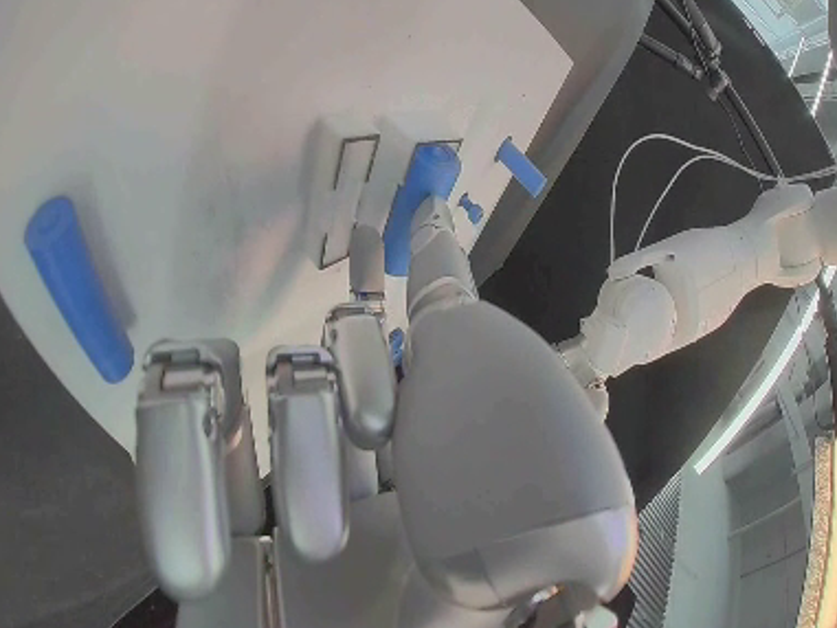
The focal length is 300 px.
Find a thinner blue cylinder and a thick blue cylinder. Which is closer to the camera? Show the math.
Thinner blue cylinder: pixel (512, 159), depth ≈ 20.9 cm
Thick blue cylinder: pixel (436, 170), depth ≈ 12.0 cm
Compare the depths: 12.0 < 20.9
Closer: thick blue cylinder
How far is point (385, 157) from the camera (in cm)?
11.3
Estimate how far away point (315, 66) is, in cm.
7.7
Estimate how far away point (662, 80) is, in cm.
43.4
